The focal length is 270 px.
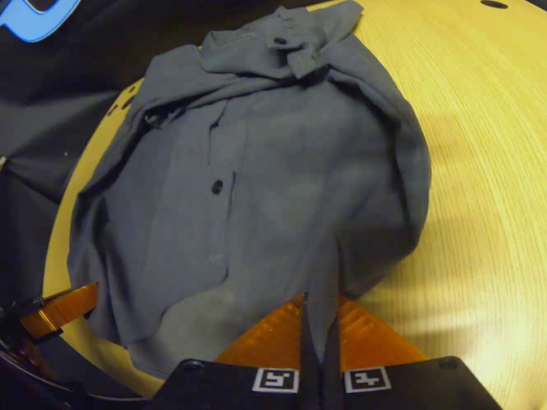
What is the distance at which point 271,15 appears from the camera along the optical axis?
0.424 m

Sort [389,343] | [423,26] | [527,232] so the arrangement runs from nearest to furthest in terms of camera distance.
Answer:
[389,343] → [527,232] → [423,26]

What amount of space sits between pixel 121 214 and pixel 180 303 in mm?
173

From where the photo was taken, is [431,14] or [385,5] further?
[385,5]

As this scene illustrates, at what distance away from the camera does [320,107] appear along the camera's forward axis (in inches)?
9.09

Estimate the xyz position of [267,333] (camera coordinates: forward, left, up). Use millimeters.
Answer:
(102, 5, -63)

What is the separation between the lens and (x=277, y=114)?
0.255 metres

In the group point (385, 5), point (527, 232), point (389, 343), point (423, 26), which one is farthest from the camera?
point (385, 5)

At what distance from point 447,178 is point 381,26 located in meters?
0.298

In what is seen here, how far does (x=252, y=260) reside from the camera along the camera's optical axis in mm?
189

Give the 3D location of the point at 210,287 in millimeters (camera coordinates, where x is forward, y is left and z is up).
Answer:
(192, 51, -72)

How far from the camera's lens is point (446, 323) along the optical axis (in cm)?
11.4

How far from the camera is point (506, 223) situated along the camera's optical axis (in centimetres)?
11.8

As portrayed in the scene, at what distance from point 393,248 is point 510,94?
7.86 inches

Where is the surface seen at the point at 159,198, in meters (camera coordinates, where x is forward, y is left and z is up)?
(0.273, 0.127, 0.006)

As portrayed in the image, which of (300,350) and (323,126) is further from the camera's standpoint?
(323,126)

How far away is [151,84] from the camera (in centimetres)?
34.9

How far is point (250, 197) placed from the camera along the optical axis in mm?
216

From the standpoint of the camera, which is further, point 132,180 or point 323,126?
point 132,180

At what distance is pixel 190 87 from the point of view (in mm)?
328

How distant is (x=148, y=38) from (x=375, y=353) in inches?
28.98

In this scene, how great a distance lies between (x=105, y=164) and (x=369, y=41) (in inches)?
17.17

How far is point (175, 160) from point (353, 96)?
0.215 metres
